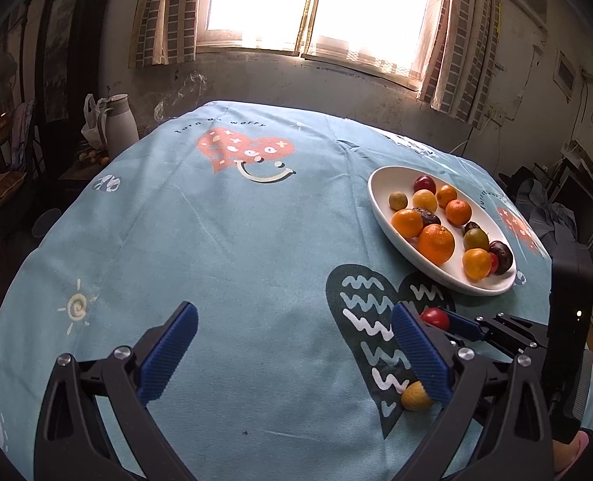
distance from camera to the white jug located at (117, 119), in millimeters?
approx. 583 millimeters
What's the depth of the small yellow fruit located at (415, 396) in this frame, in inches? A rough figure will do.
approx. 5 inches
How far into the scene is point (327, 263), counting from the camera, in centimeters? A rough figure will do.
approx. 23 centimeters
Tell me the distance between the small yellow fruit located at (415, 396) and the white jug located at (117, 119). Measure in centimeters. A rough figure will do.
approx. 100 centimeters
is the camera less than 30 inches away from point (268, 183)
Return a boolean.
true
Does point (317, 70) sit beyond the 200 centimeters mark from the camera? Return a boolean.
false
